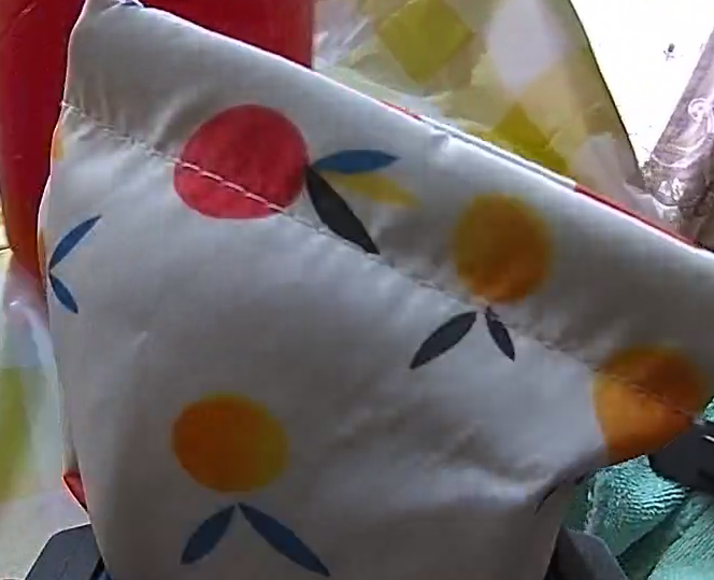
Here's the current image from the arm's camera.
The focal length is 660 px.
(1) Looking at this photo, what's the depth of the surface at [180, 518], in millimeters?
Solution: The depth is 80 millimetres.
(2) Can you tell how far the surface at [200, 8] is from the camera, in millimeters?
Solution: The camera is 175 millimetres from the surface at [200, 8].
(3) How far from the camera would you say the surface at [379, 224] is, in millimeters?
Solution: About 74 millimetres from the camera.
